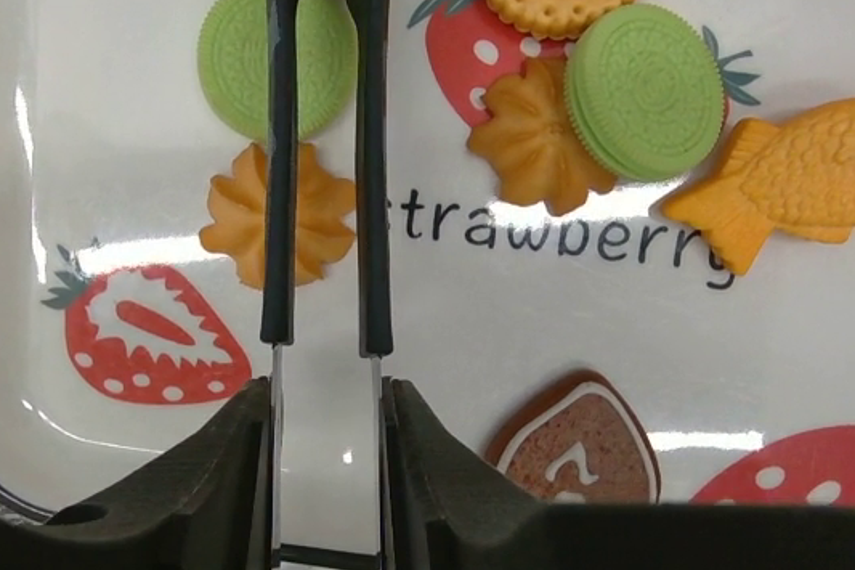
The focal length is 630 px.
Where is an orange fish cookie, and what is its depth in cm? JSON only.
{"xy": [794, 177], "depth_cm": 15.7}
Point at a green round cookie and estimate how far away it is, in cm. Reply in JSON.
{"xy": [645, 93], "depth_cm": 15.4}
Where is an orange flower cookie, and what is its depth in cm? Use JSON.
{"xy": [538, 158], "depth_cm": 16.6}
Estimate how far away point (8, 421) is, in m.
0.193
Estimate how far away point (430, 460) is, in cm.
9.3
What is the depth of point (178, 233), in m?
0.186
